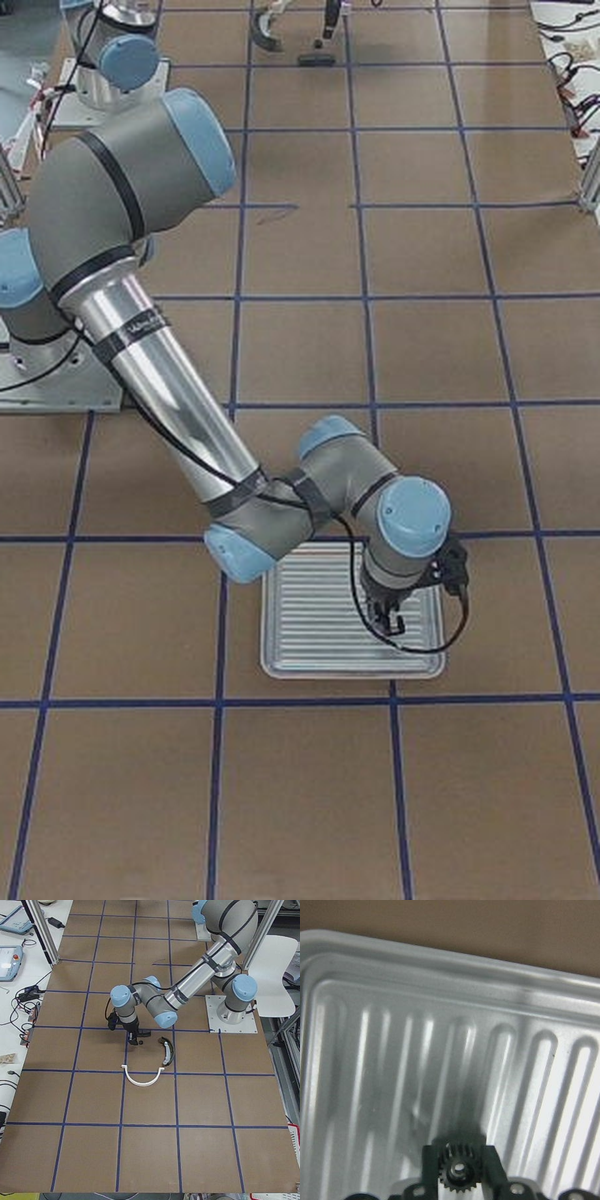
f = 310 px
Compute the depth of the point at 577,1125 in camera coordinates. 16 cm
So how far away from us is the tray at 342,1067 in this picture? 15 cm
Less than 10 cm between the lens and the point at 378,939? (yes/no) No
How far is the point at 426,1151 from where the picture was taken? 14 cm
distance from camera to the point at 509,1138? 16 cm
